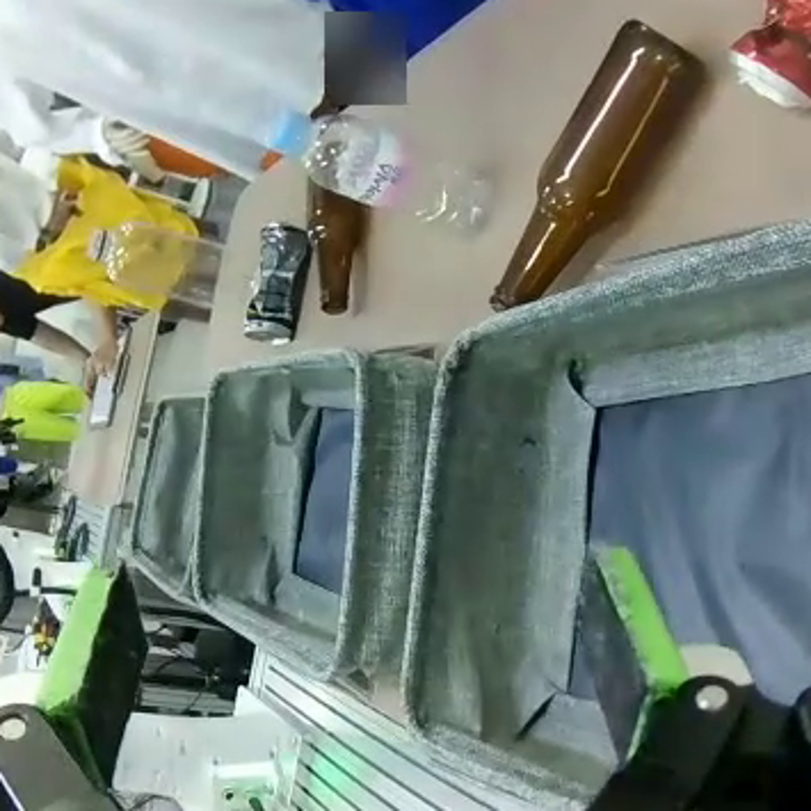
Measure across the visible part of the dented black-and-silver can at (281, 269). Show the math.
True size ≈ 12.8 cm
Endpoints: (268, 340), (289, 228)
Apparent size = √((289 − 268)² + (340 − 228)²) = 114 px
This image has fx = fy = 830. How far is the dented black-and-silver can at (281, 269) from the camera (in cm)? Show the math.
Depth = focal length × true size ÷ apparent size = 830 × 12.8 ÷ 114 = 93.2 cm
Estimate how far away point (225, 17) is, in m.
1.18
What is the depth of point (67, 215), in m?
2.56
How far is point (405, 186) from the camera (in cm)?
57.9
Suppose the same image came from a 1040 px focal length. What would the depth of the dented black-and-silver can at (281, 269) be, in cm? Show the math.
Depth = focal length × true size ÷ apparent size = 1040 × 12.8 ÷ 114 = 116.8 cm
